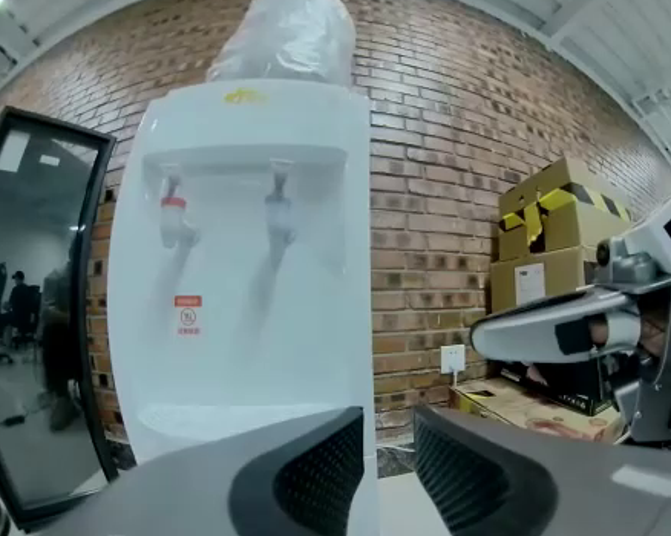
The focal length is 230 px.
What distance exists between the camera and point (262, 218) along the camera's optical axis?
26.7 centimetres

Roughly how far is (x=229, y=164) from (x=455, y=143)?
31.17 inches

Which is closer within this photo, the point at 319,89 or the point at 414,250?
the point at 319,89

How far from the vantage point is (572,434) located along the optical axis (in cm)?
21.6

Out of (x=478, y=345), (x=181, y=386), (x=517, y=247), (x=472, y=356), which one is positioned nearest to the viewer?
(x=478, y=345)

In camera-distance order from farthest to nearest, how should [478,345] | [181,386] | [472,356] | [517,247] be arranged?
[472,356] → [517,247] → [181,386] → [478,345]

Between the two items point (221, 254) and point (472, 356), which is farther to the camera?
point (472, 356)

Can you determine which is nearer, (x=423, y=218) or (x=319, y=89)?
(x=319, y=89)

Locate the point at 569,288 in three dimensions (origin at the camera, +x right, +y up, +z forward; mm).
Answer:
(504, -33, 343)

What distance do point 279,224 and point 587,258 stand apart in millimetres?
593

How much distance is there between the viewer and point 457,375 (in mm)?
608

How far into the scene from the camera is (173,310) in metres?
0.245

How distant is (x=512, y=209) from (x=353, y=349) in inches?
26.20

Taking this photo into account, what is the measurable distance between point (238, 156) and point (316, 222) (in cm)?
11.8

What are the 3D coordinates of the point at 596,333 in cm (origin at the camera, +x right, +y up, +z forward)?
(13.2, -3.1, 6.9)

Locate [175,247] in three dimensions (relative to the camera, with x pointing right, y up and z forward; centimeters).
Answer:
(-18.5, 2.7, 25.4)

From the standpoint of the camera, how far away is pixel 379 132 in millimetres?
712

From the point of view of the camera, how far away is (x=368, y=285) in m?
0.236

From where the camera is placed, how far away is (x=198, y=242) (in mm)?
258

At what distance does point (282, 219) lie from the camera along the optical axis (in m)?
0.222

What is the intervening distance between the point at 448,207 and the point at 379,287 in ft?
1.158

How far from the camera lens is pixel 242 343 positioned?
245 mm

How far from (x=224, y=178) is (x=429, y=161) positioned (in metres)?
0.670
